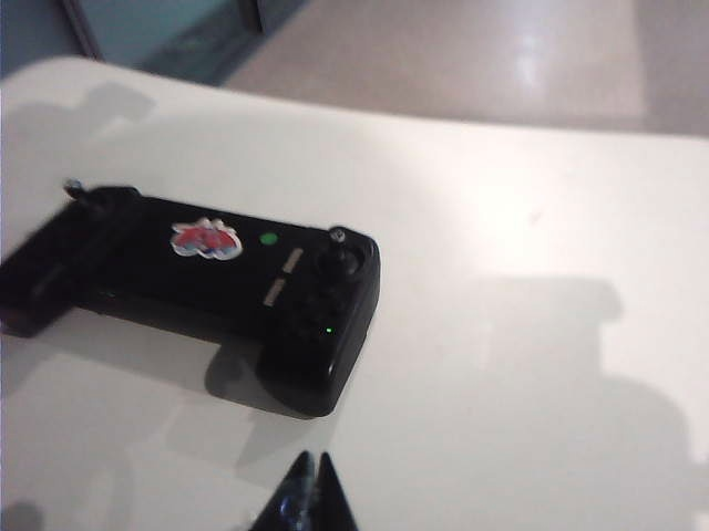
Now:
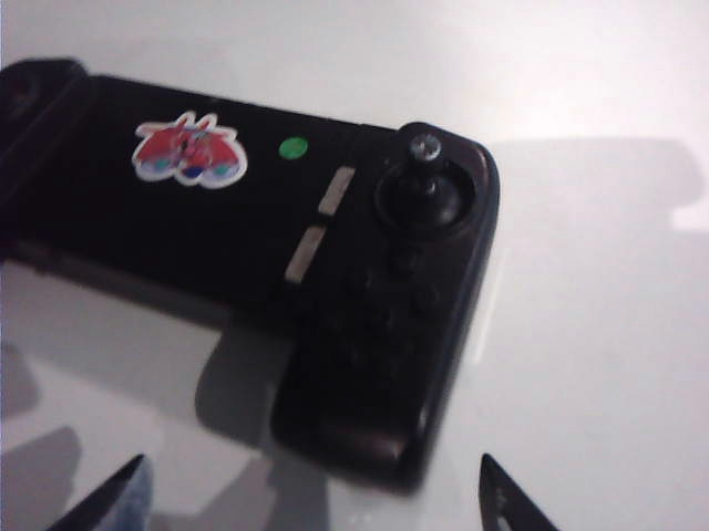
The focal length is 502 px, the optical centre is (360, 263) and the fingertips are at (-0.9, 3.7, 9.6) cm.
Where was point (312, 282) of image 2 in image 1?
[279, 304]
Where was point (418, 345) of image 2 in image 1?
[332, 327]
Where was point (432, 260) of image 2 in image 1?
[341, 289]
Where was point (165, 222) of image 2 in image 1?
[194, 277]
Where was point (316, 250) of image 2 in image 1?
[280, 290]
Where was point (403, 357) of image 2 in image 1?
[325, 333]
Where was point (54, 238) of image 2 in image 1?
[125, 286]
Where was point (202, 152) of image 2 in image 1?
[214, 240]
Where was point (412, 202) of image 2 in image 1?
[332, 264]
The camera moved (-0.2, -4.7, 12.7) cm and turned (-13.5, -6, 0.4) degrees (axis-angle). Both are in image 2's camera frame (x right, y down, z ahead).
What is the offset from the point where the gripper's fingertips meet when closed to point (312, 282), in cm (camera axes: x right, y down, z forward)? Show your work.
Match in image 1: (279, 304)
Lens distortion: small
Corrected for the turn = (279, 304) rotated by (13.5, 6, -0.4) degrees = (332, 185)
Shift in y = 185 - 282 = -97 px
Pixels from centre = 185 - 263 = -78 px
Depth = (focal length * move down - pixels from centre * move ahead) / shift = (502 * (-4.7) - (-78) * 12.7) / (-97) = (-2359.4 - (-990.6)) / (-97) = -1368.8 / (-97) = 14.1 cm
Right of the camera = (x - centre x) * depth / focal length = (312 - 360) * 14.1 / 502 = -1.3 cm
Down from the camera = (y - centre y) * depth / focal length = (282 - 263) * 14.1 / 502 = 0.5 cm
Offset = (right, down, depth) - fingertips = (-1.3, 0.5, 14.1) - (-0.9, 3.7, 9.6) = (-0.4, -3.2, 4.5) cm
Between the fingers? no
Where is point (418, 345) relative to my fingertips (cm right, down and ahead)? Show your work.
Match in image 1: (332, 327)
Lens distortion: small
Corrected for the turn = (332, 327) rotated by (13.5, 6, -0.4) degrees = (385, 208)
Shift in y = 208 - 345 = -137 px
Pixels from centre = 208 - 263 = -55 px
Depth = (focal length * move down - pixels from centre * move ahead) / shift = (502 * (-4.7) - (-55) * 12.7) / (-137) = (-2359.4 - (-698.5)) / (-137) = -1660.9 / (-137) = 12.1 cm
Right of the camera = (x - centre x) * depth / focal length = (418 - 360) * 12.1 / 502 = 1.4 cm
Down from the camera = (y - centre y) * depth / focal length = (345 - 263) * 12.1 / 502 = 2.0 cm
Offset = (right, down, depth) - fingertips = (1.4, 2.0, 12.1) - (-0.9, 3.7, 9.6) = (2.3, -1.7, 2.5) cm
Between the fingers? no
